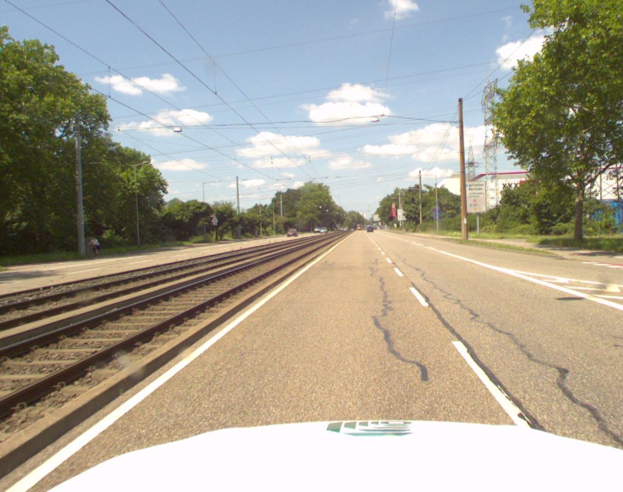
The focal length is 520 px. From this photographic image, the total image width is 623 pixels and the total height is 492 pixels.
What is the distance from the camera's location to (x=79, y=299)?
1457 centimetres

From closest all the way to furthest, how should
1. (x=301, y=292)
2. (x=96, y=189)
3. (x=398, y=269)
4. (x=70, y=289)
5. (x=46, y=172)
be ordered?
(x=301, y=292) → (x=70, y=289) → (x=398, y=269) → (x=46, y=172) → (x=96, y=189)

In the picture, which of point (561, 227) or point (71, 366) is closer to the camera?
point (71, 366)

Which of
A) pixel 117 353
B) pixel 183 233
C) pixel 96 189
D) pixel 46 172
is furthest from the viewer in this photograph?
pixel 183 233

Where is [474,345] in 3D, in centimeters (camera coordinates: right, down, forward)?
(207, 123, 640)

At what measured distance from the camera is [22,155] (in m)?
38.2

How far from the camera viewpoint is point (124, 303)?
1238 cm

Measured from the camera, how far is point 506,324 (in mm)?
7674

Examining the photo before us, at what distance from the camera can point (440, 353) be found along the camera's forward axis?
19.9 ft

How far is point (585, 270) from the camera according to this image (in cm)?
1567

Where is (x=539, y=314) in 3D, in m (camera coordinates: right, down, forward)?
(3.85, 1.12, 8.43)

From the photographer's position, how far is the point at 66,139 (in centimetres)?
4650

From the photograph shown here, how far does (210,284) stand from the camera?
16.5 meters

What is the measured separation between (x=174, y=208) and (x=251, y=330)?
6591 cm

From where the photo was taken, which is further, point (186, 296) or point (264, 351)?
point (186, 296)

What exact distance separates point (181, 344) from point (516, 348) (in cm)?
413

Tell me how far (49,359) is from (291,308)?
160 inches

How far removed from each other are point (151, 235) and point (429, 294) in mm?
58991

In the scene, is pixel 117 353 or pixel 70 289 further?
pixel 70 289

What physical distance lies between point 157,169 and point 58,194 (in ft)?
41.1

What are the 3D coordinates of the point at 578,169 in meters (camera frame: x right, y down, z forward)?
(15.28, -4.30, 28.02)

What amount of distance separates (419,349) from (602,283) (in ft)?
26.7

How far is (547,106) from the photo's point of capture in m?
19.5
